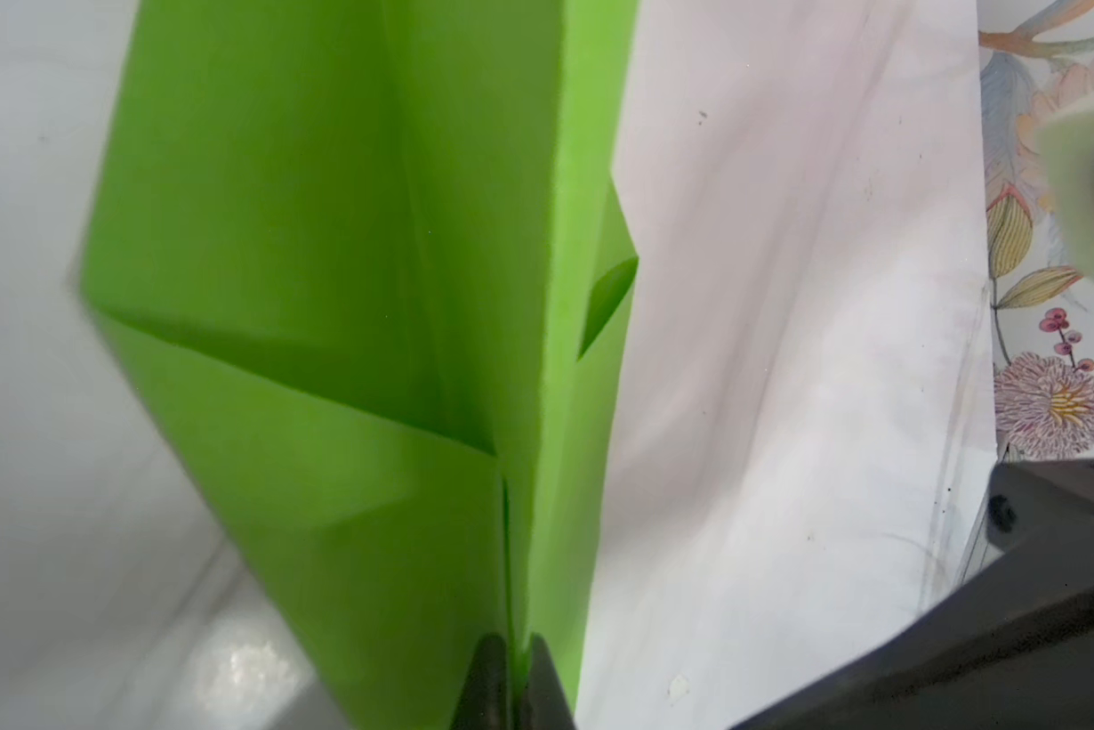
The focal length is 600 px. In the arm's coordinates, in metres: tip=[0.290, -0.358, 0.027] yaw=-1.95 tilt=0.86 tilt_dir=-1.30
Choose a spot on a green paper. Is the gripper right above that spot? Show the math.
Green paper: pixel (317, 352)
Spot straight below the gripper: (448, 644)
Gap right in the picture ≈ -0.025 m
Gap up in the picture ≈ 0.048 m
Picture right, in the arm's axes = (cos(yaw), sin(yaw)) = (cos(-1.95), sin(-1.95)) = (-0.370, -0.929)
Picture up, in the arm's axes = (-sin(yaw), cos(yaw)) = (0.929, -0.370)
Move = gap right × picture right + gap up × picture up = -0.025 × (-0.370, -0.929) + 0.048 × (0.929, -0.370) = (0.054, 0.005) m
Goal = tip + move = (0.290, -0.358) + (0.054, 0.005) = (0.344, -0.353) m
Distance to move = √(0.054² + 0.005²) = 0.054 m
Lined up (within 0.02 m)? 0.054 ≥ 0.02, so no
